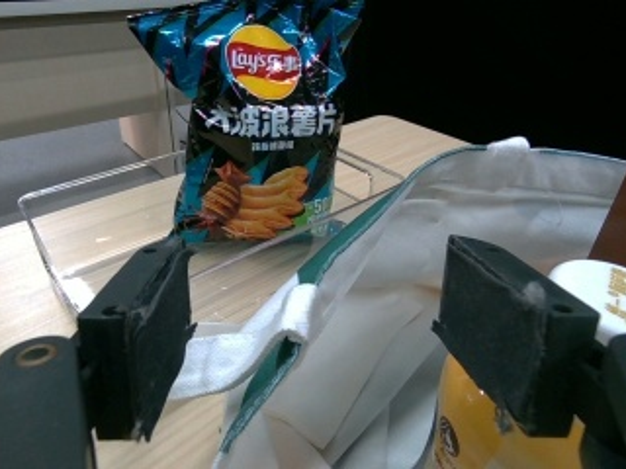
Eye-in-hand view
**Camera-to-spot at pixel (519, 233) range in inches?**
11.0

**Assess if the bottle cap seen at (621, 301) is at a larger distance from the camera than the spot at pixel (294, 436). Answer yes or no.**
no

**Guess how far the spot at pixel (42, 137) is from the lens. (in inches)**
80.3

